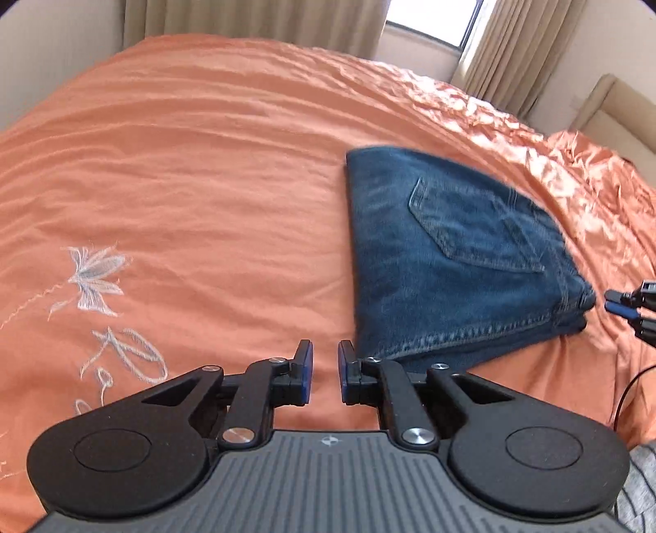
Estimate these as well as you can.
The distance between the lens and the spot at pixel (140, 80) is 423 millimeters.
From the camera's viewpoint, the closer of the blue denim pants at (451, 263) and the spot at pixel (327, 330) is the spot at pixel (327, 330).
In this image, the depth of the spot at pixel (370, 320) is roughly 226 millimeters.
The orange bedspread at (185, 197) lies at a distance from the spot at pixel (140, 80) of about 419 millimeters.
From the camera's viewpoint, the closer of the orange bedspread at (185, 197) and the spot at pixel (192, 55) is the orange bedspread at (185, 197).
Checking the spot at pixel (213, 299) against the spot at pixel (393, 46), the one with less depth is the spot at pixel (213, 299).
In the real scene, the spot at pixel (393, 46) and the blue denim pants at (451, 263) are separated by 1767 millimeters, point to point.
